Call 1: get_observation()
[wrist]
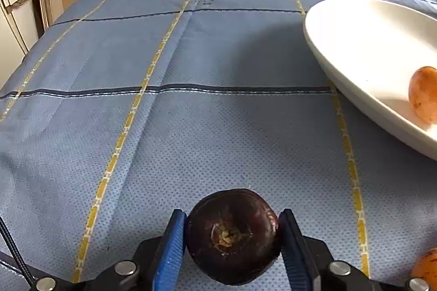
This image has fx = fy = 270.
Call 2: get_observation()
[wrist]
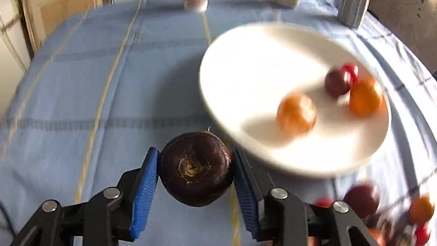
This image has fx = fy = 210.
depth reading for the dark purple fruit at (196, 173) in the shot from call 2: 104 millimeters.
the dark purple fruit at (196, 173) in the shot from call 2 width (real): 40 millimeters.
